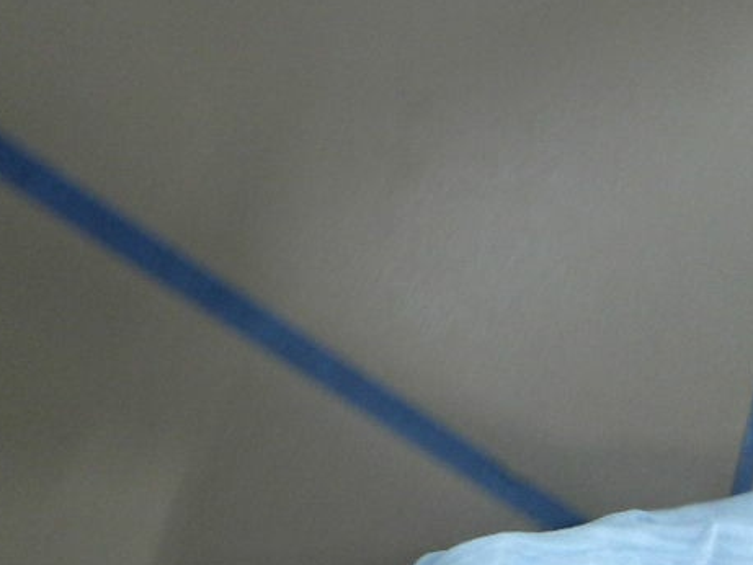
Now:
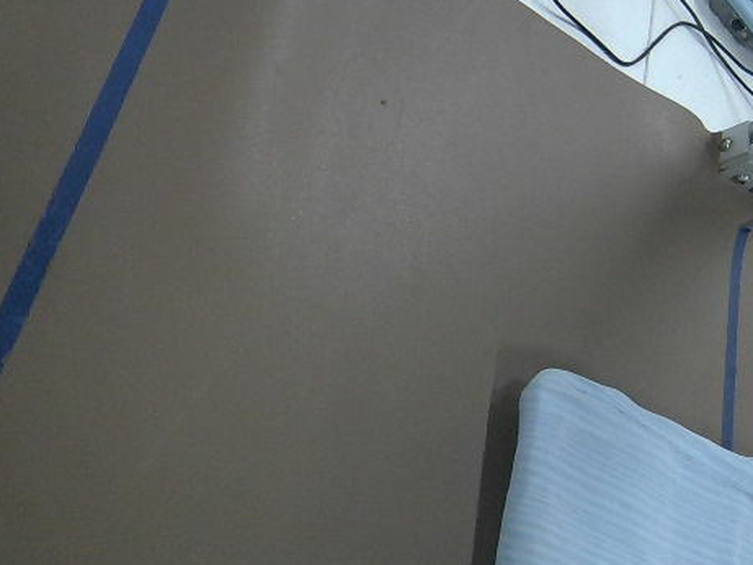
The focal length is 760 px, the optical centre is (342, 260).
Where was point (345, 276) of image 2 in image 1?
out of view
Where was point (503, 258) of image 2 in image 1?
out of view
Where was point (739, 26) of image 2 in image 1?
out of view
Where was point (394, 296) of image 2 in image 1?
out of view
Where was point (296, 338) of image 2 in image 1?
out of view
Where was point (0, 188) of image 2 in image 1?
out of view
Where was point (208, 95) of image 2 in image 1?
out of view
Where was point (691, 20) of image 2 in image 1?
out of view
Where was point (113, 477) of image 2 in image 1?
out of view
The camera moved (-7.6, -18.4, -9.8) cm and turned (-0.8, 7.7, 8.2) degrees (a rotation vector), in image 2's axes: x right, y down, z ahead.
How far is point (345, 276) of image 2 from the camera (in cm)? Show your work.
Same point in image 1: out of view, so can't triangulate
Depth by eye: about 35.3 cm
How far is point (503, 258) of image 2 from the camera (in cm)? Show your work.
Same point in image 1: out of view, so can't triangulate
Depth by eye: about 40.5 cm
